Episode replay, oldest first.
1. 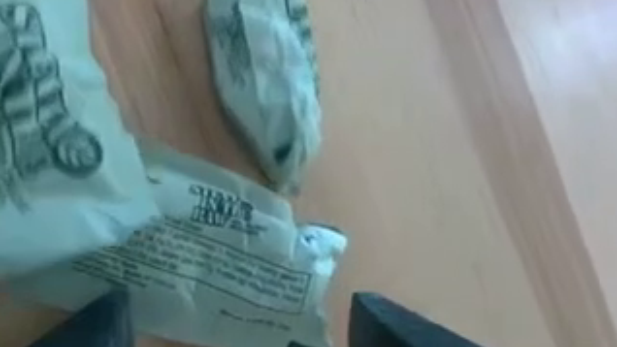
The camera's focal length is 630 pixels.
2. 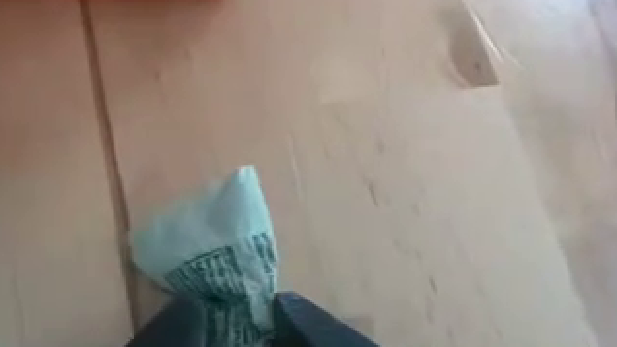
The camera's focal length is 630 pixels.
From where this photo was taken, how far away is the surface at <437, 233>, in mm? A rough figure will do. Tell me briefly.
129 millimeters, roughly.
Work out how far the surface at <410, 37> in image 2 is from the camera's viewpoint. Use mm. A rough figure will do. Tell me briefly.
147 millimeters from the camera.
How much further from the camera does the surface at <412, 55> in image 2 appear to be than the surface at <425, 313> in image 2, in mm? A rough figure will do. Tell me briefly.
Around 23 millimeters deeper.
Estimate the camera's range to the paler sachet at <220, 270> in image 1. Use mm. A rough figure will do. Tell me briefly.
Estimated at 102 millimeters.
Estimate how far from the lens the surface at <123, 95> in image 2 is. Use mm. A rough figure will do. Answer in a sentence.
That's 120 millimeters.
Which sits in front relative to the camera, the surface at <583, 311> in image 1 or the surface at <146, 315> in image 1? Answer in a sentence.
It looks like the surface at <146, 315> in image 1 is nearer.
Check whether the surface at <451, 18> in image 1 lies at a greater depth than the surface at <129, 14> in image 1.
Yes.
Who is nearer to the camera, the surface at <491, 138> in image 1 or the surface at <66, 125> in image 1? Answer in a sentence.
That's the surface at <66, 125> in image 1.
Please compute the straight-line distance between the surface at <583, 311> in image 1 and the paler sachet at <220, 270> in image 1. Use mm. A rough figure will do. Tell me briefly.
Roughly 83 millimeters.
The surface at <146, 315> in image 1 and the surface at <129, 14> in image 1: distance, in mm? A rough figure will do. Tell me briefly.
About 53 millimeters apart.
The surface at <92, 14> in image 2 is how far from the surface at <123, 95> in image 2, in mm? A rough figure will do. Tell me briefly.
Straight line: 20 millimeters.
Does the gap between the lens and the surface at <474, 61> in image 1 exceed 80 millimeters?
Yes.
